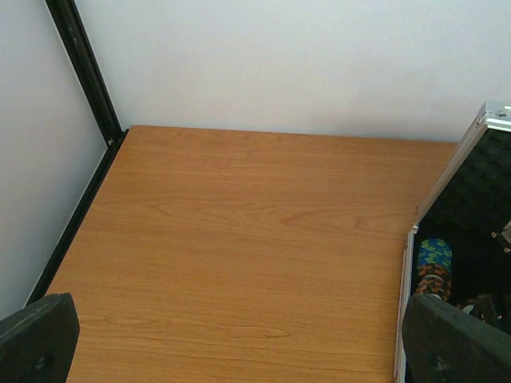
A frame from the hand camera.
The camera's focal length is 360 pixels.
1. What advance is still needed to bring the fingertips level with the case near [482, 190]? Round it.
approx. 0.28 m
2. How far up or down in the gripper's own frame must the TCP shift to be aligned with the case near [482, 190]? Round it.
down by 0.09 m
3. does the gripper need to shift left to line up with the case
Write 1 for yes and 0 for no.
0
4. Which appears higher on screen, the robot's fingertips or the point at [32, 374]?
the robot's fingertips
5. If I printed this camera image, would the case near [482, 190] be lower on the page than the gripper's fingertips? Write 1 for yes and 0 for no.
0
